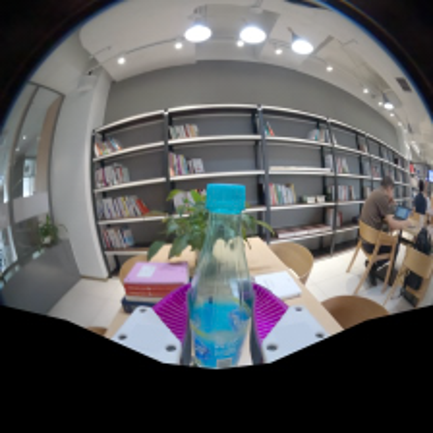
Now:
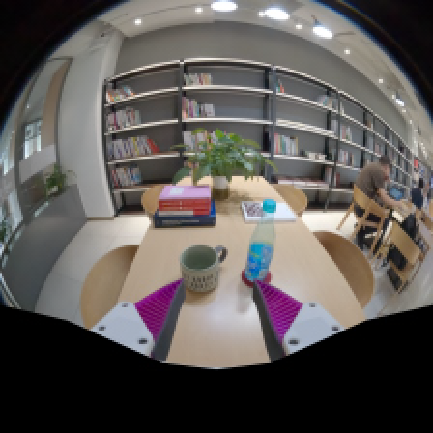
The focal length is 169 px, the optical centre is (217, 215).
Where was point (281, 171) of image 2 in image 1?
[280, 224]
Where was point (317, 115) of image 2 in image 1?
[311, 153]
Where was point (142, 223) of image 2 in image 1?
hidden
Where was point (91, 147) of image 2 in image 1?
[81, 204]
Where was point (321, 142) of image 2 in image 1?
[319, 182]
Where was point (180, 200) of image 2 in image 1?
[148, 285]
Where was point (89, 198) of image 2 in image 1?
[82, 256]
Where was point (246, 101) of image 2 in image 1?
[236, 152]
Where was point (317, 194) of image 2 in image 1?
[321, 240]
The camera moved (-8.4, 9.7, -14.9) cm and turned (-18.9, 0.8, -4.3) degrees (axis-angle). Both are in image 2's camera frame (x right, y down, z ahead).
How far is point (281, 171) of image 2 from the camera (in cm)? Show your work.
Match in image 1: (280, 224)
Lens distortion: too large to triangulate
Depth by eye ≈ 231.8 cm
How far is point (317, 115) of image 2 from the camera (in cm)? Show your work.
Match in image 1: (311, 153)
Lens distortion: too large to triangulate
Depth by eye ≈ 183.8 cm
